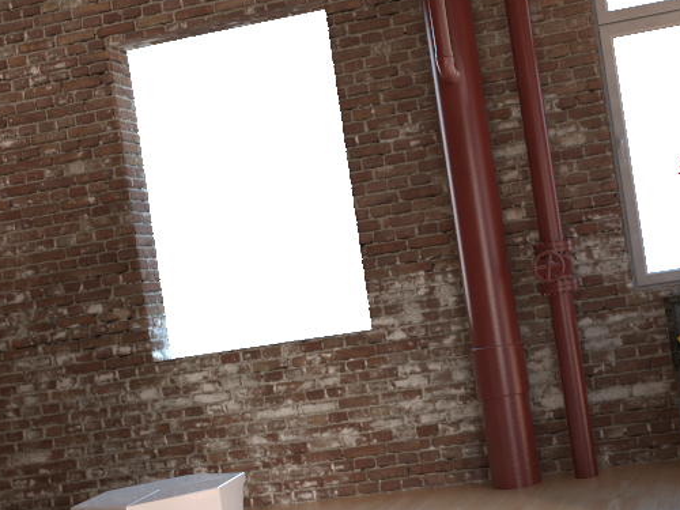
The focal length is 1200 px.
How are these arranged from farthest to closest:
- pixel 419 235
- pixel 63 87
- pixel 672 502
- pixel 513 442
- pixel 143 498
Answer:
1. pixel 63 87
2. pixel 419 235
3. pixel 513 442
4. pixel 672 502
5. pixel 143 498

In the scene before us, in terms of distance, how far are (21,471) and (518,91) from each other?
360cm

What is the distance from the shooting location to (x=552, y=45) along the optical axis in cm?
616

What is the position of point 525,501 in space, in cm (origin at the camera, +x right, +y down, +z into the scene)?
(87, 115, 555)

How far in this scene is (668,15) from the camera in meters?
6.05

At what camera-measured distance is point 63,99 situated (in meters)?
7.05

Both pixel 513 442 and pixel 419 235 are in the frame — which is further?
pixel 419 235

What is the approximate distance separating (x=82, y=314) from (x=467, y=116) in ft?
8.36

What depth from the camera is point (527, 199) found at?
621cm

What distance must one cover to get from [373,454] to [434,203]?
4.58 ft

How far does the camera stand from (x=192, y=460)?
6814 millimetres

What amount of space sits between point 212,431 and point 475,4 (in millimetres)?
2736

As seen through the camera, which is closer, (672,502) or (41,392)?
(672,502)

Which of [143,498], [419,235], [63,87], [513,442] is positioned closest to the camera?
[143,498]

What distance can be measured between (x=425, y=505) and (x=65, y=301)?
2.48 meters

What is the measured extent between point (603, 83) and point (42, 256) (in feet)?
10.9

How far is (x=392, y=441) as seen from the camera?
6455 millimetres

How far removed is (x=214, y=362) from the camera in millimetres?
6767

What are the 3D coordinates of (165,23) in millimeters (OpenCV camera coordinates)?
(-966, -1286, 6844)

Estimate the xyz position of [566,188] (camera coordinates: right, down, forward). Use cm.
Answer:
(117, -35, 615)

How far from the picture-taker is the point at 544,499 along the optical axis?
5.51 metres

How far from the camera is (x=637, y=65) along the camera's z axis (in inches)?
241

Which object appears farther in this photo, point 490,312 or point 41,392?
point 41,392
